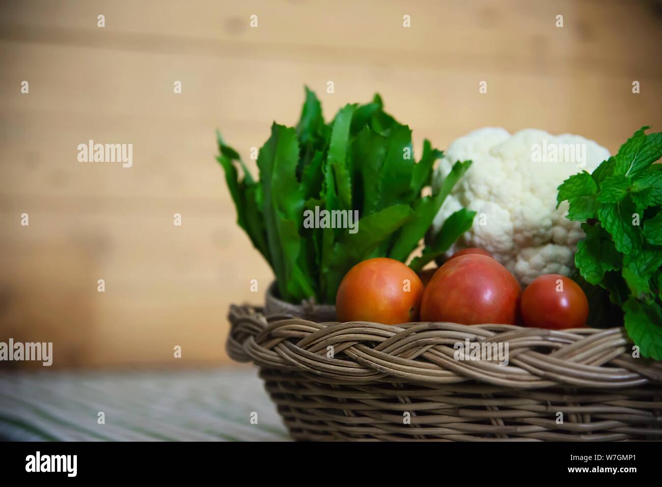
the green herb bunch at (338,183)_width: 154mm
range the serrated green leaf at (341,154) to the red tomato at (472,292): 150mm
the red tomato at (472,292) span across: 61mm
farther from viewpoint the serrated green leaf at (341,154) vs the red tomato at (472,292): the serrated green leaf
